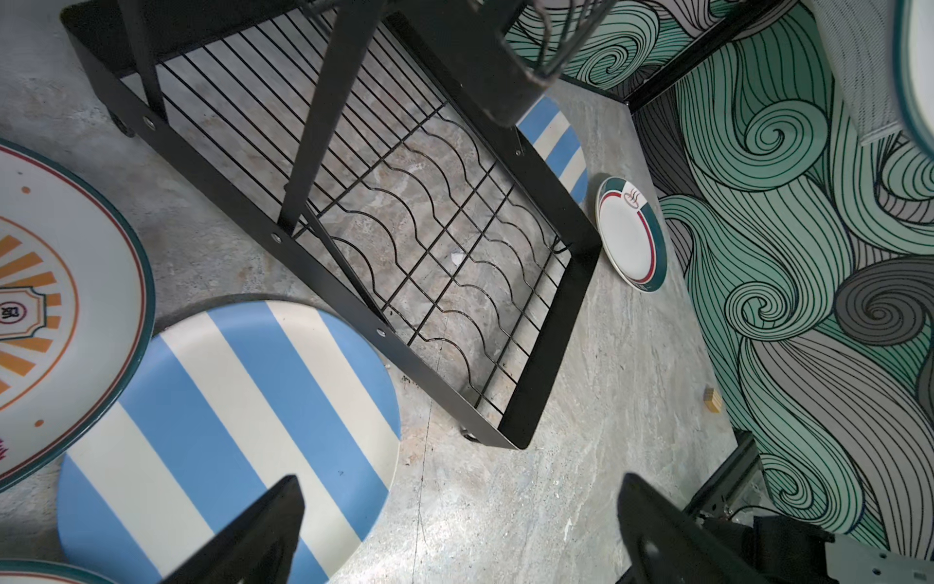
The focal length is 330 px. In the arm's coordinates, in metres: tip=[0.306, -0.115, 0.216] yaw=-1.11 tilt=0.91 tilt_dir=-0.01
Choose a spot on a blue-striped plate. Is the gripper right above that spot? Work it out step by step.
Blue-striped plate: pixel (258, 396)
Going straight down, the gripper lands at: (329, 443)
Gap right in the image ≈ -0.055 m
Gap up in the image ≈ 0.033 m
Image right, in the arm's axes = (cos(yaw), sin(yaw)) = (cos(-1.11), sin(-1.11)) = (0.445, -0.896)
Image up, in the arm's axes = (-sin(yaw), cos(yaw)) = (0.896, 0.445)
Move = gap right * image right + gap up * image up = -0.055 * (0.445, -0.896) + 0.033 * (0.896, 0.445) = (0.005, 0.064) m
New position = tip + move = (0.306, -0.115) + (0.005, 0.064) = (0.311, -0.051) m
Length of the move = sqrt(0.005^2 + 0.064^2) = 0.064 m
Lined up (within 0.02 m)? 0.064 >= 0.02, so no
